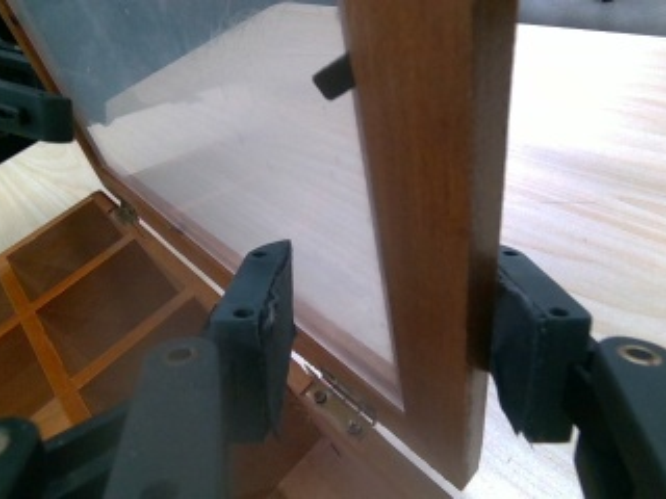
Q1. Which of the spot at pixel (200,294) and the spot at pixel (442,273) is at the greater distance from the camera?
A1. The spot at pixel (200,294)

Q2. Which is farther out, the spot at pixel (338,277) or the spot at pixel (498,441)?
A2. The spot at pixel (498,441)

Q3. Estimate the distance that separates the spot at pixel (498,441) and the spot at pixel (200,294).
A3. 13.2cm

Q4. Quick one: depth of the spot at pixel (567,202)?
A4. 24.2cm

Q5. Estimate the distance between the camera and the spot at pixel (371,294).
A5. 8.3cm

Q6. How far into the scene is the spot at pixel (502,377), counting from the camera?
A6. 8.0cm

